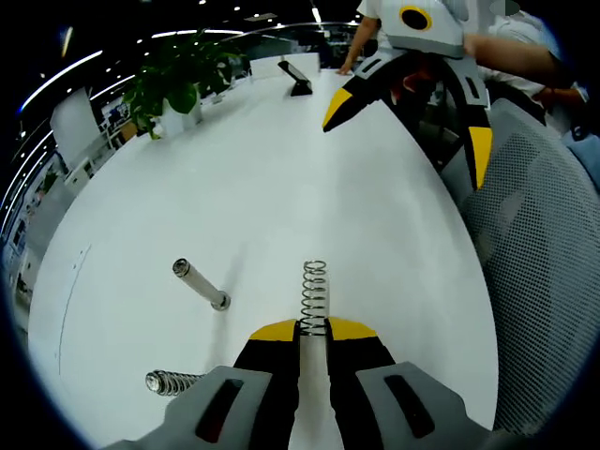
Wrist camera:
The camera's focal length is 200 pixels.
1. Now find how far the spring at (315, 296) is from the bare pin at (199, 282).
A) 84 mm
B) 150 mm
A) 84 mm
2. width of the spring?
A) 9 mm
B) 5 mm
C) 2 mm
D) 19 mm
D) 19 mm
3. What's the distance from my viewpoint to the bare pin?
A) 165 mm
B) 111 mm
B) 111 mm
